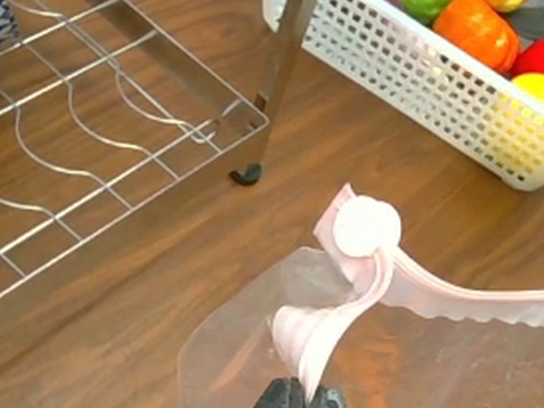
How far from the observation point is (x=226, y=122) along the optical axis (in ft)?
1.76

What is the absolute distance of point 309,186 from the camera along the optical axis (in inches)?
23.35

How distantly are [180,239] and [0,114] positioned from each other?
13.9 centimetres

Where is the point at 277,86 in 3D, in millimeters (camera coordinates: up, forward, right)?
(74, 508, 5)

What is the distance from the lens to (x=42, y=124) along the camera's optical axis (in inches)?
21.77

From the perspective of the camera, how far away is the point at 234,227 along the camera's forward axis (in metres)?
0.55

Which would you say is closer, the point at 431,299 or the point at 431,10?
the point at 431,299

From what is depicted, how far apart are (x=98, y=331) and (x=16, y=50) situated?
0.23m

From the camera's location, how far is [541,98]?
0.61 meters

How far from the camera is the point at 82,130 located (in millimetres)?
560

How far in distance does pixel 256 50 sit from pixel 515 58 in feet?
0.74

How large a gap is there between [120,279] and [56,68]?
17.4 cm

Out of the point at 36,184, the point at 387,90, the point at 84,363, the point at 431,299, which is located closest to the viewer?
the point at 431,299

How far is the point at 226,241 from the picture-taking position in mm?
543

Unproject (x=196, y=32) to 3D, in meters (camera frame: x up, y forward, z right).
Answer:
(0.138, 0.657, -0.060)

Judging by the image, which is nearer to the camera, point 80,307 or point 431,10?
point 80,307

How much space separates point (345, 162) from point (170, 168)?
14.3cm

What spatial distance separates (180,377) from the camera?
47.3 centimetres

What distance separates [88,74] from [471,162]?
0.31m

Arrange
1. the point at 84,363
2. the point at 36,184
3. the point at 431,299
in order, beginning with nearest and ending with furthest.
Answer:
the point at 431,299
the point at 84,363
the point at 36,184

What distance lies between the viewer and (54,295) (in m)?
0.49

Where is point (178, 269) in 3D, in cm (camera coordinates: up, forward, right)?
(-4.4, 52.0, -6.1)
